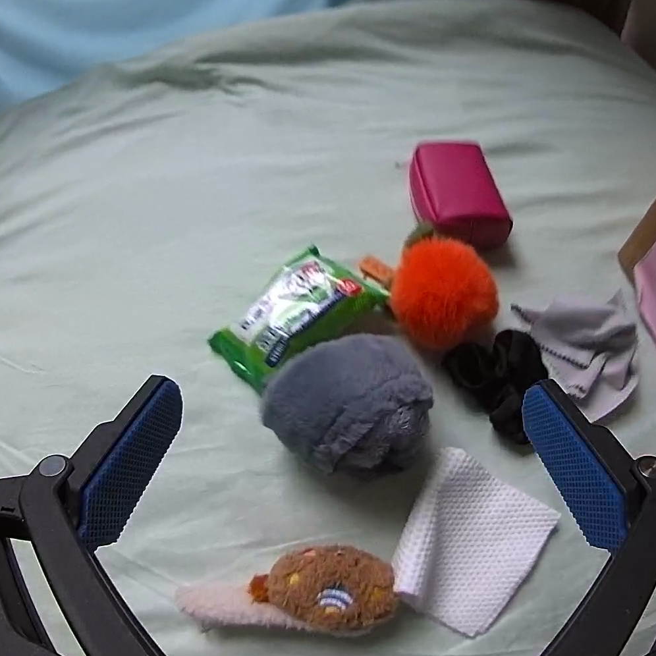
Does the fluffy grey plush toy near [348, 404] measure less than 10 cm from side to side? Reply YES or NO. YES
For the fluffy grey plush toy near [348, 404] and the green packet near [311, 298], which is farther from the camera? green packet
